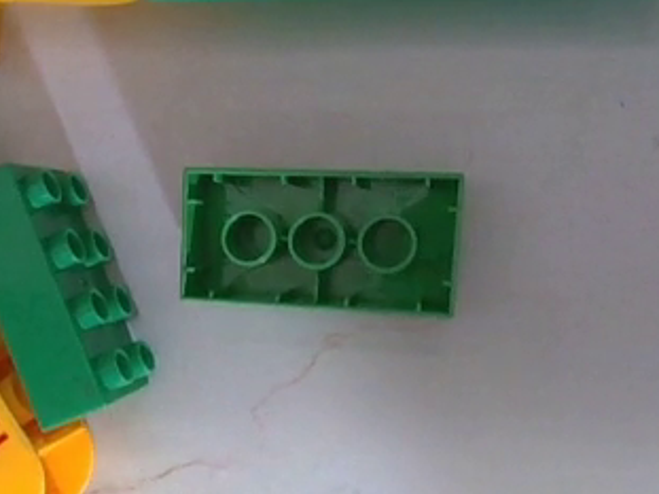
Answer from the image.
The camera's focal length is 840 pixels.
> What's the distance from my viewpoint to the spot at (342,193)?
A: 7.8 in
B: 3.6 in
A
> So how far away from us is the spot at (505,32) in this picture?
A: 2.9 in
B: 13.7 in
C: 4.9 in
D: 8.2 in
D
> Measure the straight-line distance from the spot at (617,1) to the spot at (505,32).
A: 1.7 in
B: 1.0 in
B
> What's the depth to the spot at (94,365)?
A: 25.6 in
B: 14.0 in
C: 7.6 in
C
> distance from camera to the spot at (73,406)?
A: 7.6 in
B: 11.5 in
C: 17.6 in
A
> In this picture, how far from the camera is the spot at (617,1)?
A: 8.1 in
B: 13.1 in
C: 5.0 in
A
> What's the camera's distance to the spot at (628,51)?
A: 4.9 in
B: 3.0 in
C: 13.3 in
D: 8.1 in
D
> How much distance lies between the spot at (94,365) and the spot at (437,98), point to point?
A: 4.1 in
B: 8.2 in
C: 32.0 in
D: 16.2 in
A
